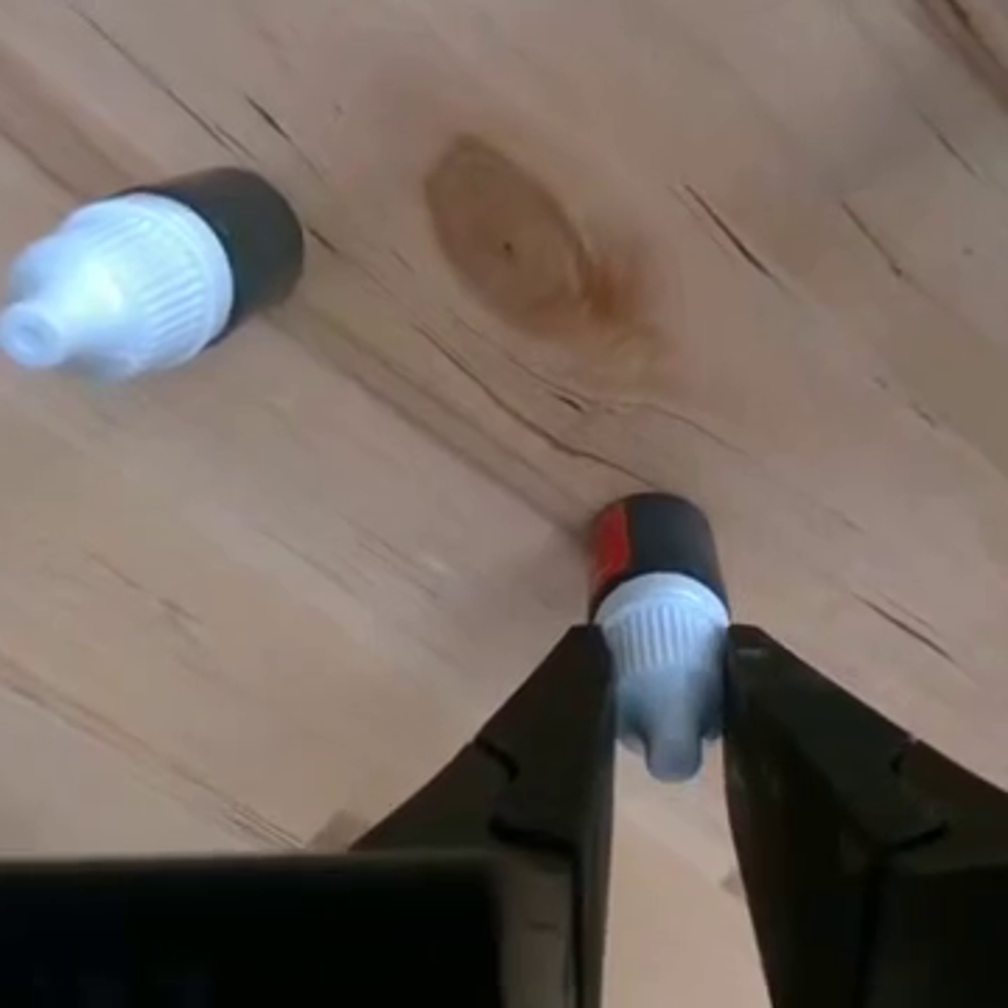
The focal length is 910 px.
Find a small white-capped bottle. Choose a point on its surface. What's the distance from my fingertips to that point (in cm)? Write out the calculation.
Where the fingertips would meet: at (666, 661), depth ≈ 10.9 cm
Small white-capped bottle: at (169, 256), depth ≈ 9.0 cm
Ahead = object depth − fingertip depth = 9.0 − 10.9 = -1.9 cm
Right of the fingertips ≈ -5.1 cm
Down from the fingertips ≈ -4.3 cm
Straight-line distance = √(ahead² + right² + down²) = √((-1.9)² + (-5.1)² + (-4.3)²) = 6.9 cm
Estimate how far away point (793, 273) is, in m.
0.120
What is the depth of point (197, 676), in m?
0.151
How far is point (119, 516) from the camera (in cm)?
13.9
